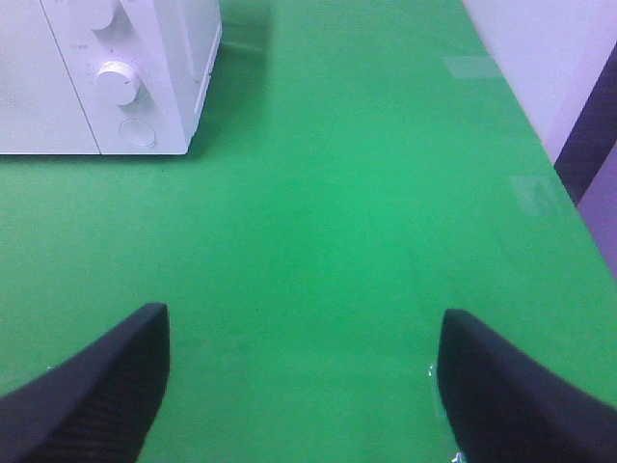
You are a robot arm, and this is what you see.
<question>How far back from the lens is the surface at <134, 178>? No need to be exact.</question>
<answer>Estimated at 50 cm.</answer>
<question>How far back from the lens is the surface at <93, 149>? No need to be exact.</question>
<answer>Estimated at 50 cm.</answer>
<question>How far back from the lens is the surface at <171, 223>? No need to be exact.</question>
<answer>Estimated at 46 cm.</answer>
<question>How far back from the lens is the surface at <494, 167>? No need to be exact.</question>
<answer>Estimated at 51 cm.</answer>
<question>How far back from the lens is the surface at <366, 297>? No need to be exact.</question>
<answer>Estimated at 40 cm.</answer>
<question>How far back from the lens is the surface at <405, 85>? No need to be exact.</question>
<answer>Estimated at 62 cm.</answer>
